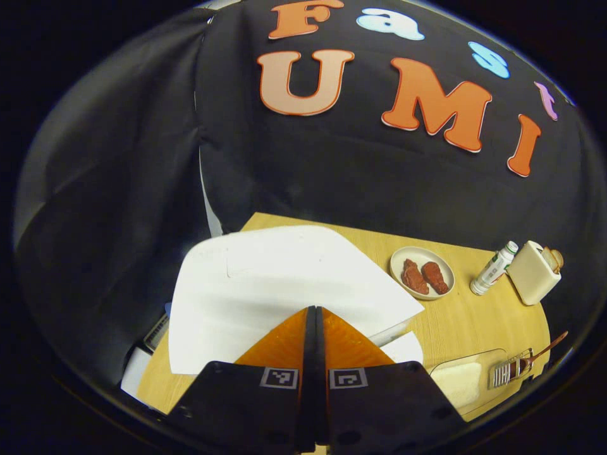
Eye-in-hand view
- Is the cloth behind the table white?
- No, the cloth behind the table is black.
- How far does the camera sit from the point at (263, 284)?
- 0.197 meters
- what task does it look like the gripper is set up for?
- Probably a tabletop food-handling task
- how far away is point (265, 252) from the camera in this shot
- 0.241 meters
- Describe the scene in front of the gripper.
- A light wooden table stands against a black cloth backdrop with big colourful letters reading "Fast UMI". On it are a large white sheet or board, a bowl with two reddish-brown pieces, a small bottle, a cream container and, near the right edge, a cream tray-like item with a long-handled utensil. The orange-tipped gripper fingers, with square markers on them, come in from the bottom.
